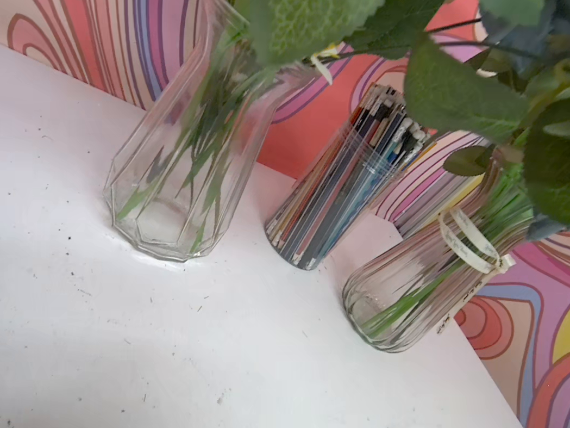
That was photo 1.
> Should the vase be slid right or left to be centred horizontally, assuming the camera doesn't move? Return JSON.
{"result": "right"}
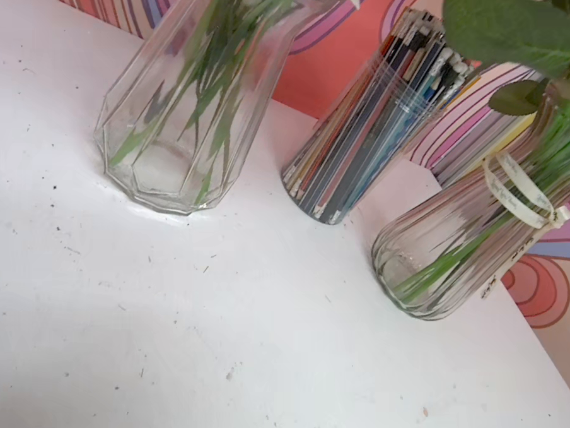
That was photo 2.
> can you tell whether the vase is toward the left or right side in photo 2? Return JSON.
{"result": "left"}
